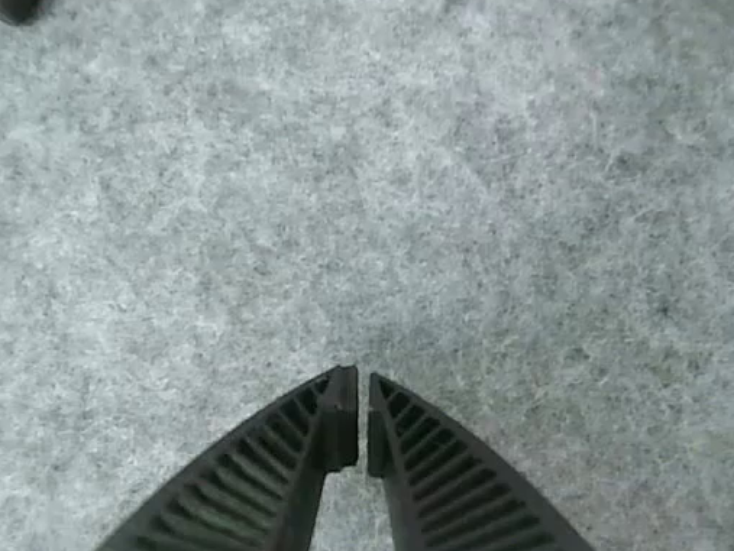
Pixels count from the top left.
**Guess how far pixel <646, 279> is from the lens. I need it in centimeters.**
13.6 centimeters

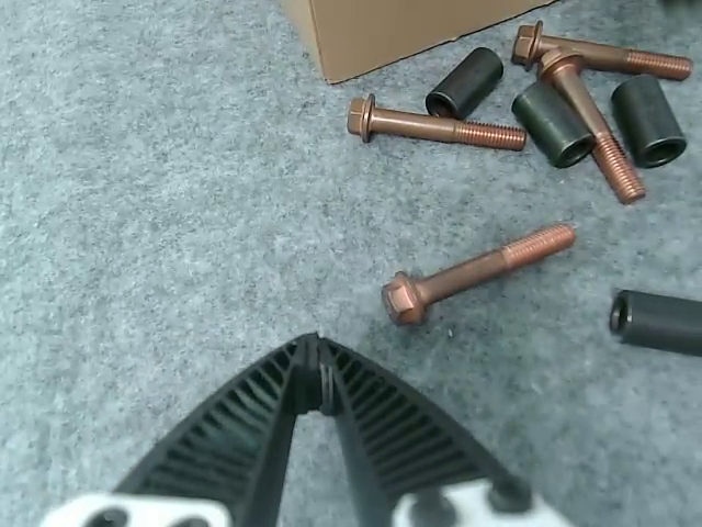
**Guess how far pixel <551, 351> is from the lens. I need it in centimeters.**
17.1 centimeters

